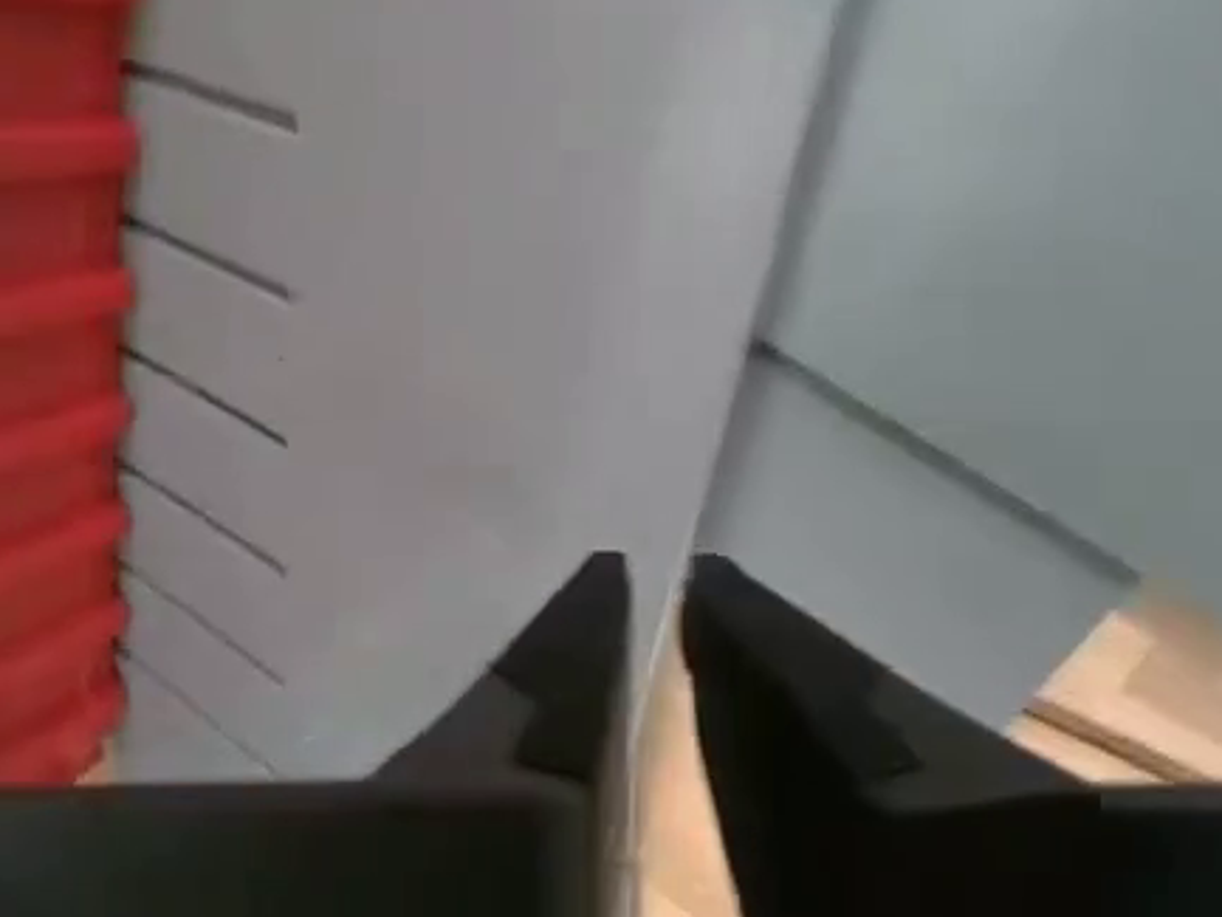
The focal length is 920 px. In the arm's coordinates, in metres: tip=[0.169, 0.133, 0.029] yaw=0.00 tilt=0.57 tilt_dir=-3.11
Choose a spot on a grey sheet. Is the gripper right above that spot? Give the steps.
Grey sheet: pixel (500, 260)
Where the gripper would land: (783, 474)
Gap right in the image: about -0.046 m
Gap up in the image: about 0.029 m
Image right, in the arm's axes = (cos(yaw), sin(yaw)) = (cos(0.00), sin(0.00)) = (1.000, 0.000)
Image up, in the arm's axes = (-sin(yaw), cos(yaw)) = (0.000, 1.000)
Move = gap right * image right + gap up * image up = -0.046 * (1.000, 0.000) + 0.029 * (0.000, 1.000) = (-0.046, 0.029) m
Target = tip + move = (0.169, 0.133) + (-0.046, 0.029) = (0.123, 0.162) m
Length of the move = sqrt((-0.046)^2 + 0.029^2) = 0.054 m
Lined up (within 0.02 m)? 0.054 >= 0.02, so no
